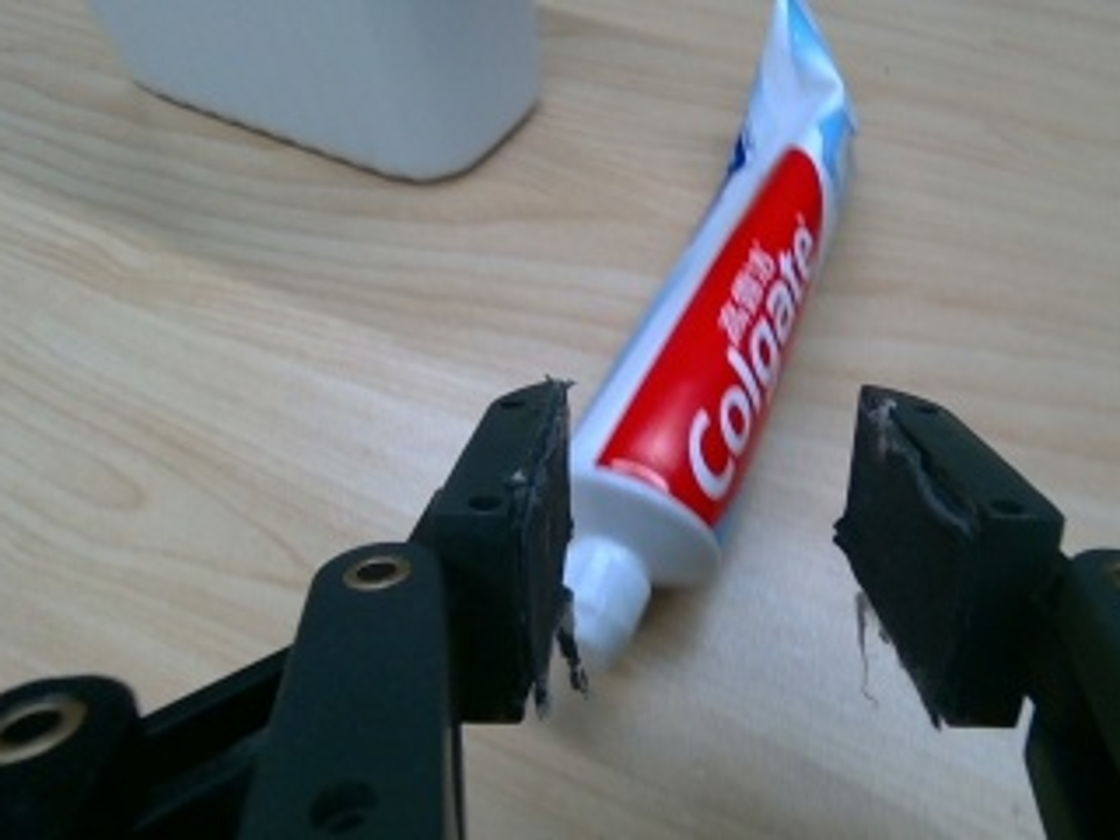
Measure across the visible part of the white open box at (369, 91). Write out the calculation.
Actual size ~ 13.2 cm
Edges: (155, 91), (537, 91)
Size in pixels = 537 - 155 = 382 px
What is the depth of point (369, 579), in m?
0.072
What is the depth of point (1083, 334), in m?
0.207
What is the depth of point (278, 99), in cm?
23.2
